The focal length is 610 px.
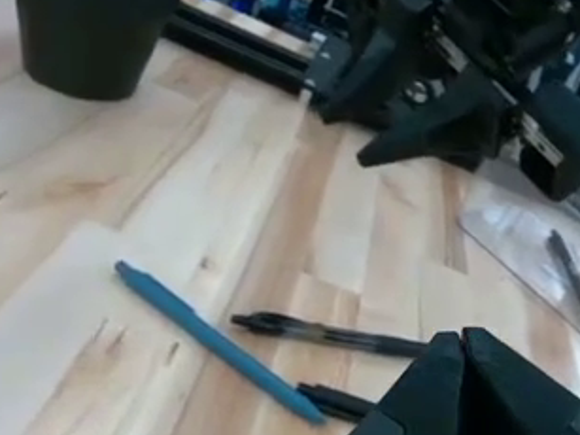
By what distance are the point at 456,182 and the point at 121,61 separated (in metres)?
0.343

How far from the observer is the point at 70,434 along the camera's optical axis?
0.896 ft

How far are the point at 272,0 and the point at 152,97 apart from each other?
106.74 inches

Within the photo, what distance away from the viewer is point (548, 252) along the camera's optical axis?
51.2 cm

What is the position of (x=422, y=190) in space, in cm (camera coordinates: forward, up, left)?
(59.5, 2.7, -13.1)

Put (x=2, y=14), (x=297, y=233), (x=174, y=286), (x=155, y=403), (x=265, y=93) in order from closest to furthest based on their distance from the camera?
(x=155, y=403) → (x=174, y=286) → (x=297, y=233) → (x=2, y=14) → (x=265, y=93)

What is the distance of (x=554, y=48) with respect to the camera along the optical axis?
30.3 centimetres

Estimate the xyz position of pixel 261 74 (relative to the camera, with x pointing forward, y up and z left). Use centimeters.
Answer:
(67.6, 15.1, 2.7)

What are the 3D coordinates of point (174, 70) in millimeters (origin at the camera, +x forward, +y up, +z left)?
(617, 138, 105)

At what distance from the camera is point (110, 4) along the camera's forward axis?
1.513ft

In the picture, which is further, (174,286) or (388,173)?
(388,173)

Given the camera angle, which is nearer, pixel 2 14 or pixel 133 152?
pixel 133 152

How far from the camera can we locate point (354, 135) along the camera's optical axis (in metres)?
0.647

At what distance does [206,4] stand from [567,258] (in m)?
0.536

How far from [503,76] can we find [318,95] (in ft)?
1.214

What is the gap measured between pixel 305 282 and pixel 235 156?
0.153 meters

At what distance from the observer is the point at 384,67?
13.18 inches

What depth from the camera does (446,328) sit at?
1.374 ft

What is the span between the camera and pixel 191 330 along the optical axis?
340 millimetres

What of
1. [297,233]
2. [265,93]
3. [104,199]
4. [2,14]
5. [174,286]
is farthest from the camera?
[265,93]

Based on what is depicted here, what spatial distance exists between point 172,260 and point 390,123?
0.347 meters

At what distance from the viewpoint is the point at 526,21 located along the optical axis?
0.294 m

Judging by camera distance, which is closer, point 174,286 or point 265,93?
point 174,286
